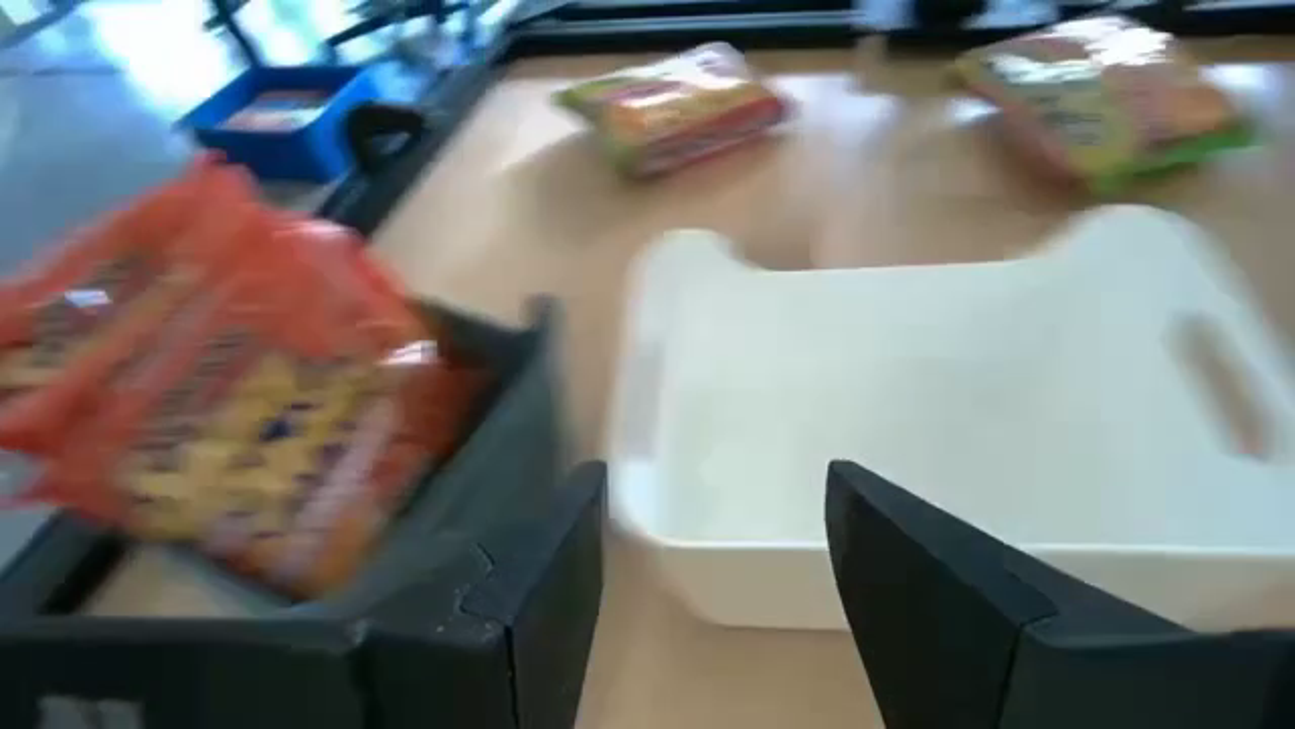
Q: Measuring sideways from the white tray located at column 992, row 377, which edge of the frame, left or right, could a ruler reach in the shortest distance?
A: right
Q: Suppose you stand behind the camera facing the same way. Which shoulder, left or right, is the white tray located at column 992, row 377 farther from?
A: left
